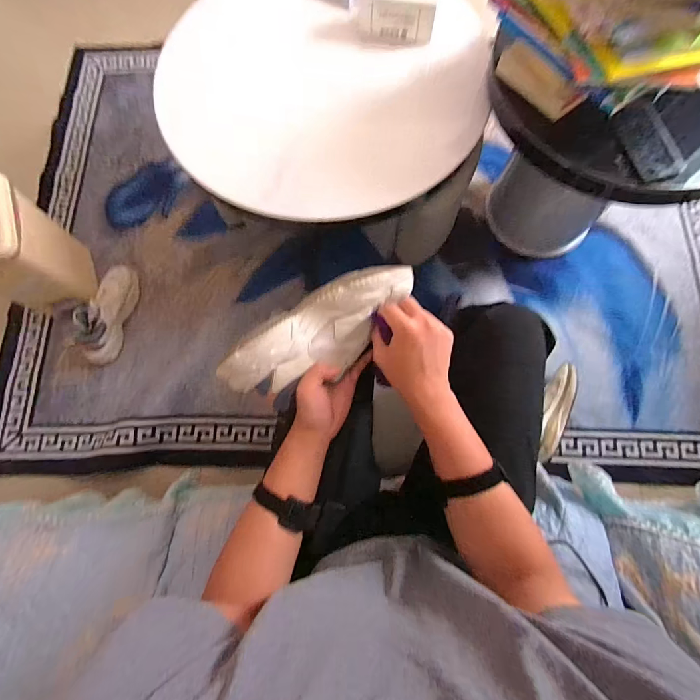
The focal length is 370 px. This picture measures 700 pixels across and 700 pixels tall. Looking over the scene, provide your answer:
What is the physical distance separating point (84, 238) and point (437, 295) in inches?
46.71

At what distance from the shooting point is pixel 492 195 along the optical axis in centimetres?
117.2

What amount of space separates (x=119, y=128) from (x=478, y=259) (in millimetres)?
1368

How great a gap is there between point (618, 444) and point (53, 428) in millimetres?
1607

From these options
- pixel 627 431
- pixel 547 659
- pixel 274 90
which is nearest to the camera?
pixel 547 659

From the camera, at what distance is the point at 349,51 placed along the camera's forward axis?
92.4 centimetres

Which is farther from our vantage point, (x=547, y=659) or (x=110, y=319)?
(x=110, y=319)

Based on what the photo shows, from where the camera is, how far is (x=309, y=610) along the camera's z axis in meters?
0.364

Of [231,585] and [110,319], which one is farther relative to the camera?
[110,319]

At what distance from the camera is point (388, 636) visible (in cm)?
33.5

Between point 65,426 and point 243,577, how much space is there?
94.5cm

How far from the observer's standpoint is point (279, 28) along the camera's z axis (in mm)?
907

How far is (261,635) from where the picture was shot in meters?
0.318

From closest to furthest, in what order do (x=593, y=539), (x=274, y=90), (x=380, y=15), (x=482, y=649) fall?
(x=482, y=649) < (x=593, y=539) < (x=380, y=15) < (x=274, y=90)

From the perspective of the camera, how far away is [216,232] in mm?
1223

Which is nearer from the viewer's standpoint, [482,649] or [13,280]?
[482,649]

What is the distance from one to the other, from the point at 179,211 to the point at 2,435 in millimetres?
834

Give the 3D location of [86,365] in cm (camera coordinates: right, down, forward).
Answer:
(-78.4, 4.6, 110.8)

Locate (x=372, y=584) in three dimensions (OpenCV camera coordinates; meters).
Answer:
(0.026, 0.263, 0.419)

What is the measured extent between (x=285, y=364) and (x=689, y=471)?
3.878 ft

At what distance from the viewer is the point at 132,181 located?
131.4cm

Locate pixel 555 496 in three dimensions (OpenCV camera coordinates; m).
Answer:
(0.375, 0.266, 0.679)

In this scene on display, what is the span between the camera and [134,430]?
100.9 cm
